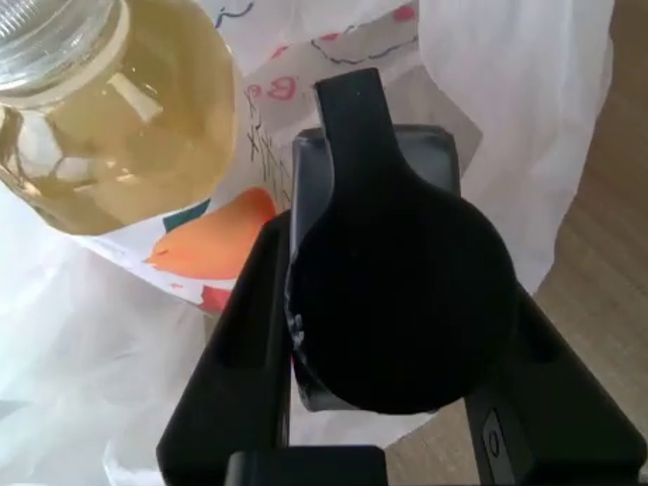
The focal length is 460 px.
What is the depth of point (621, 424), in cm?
7.2
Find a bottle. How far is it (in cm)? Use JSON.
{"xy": [121, 135], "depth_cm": 9.3}
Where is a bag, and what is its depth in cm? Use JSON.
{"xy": [37, 350], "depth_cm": 18.3}
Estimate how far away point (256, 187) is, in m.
0.132
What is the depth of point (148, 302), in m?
0.214
